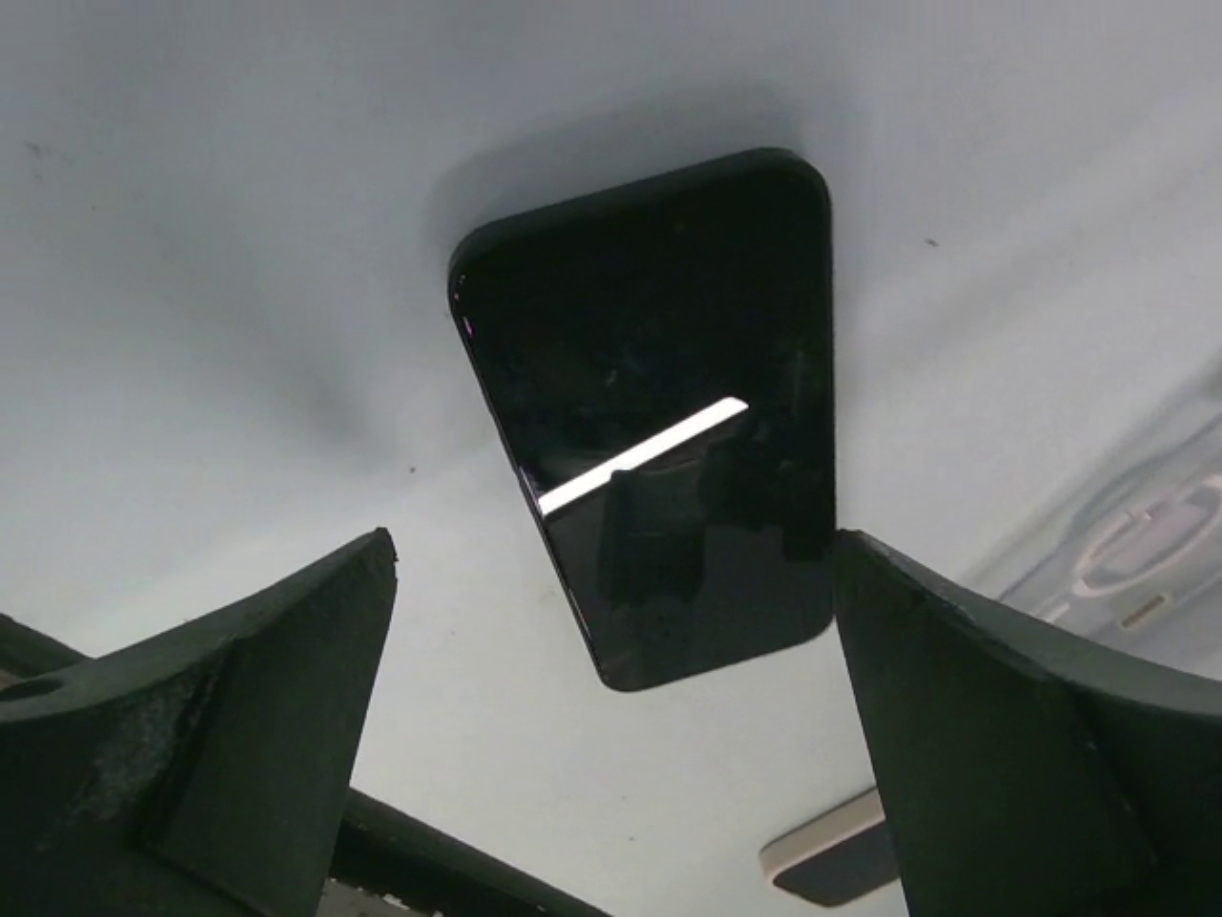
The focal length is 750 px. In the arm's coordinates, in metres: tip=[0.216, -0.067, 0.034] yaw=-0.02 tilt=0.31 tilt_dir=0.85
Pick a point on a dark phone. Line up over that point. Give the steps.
Dark phone: pixel (638, 314)
Spot straight below the gripper: (587, 480)
Error right in the image: about 0.011 m
Error up in the image: about 0.041 m
Image right, in the arm's axes = (cos(yaw), sin(yaw)) = (cos(-0.02), sin(-0.02)) = (1.000, -0.020)
Image up, in the arm's axes = (-sin(yaw), cos(yaw)) = (0.020, 1.000)
Move = error right * image right + error up * image up = 0.011 * (1.000, -0.020) + 0.041 * (0.020, 1.000) = (0.012, 0.041) m
Target = tip + move = (0.216, -0.067) + (0.012, 0.041) = (0.228, -0.026) m
Length of the move = sqrt(0.012^2 + 0.041^2) = 0.043 m
Lined up before moving (within 0.02 m)? 0.043 >= 0.02, so no
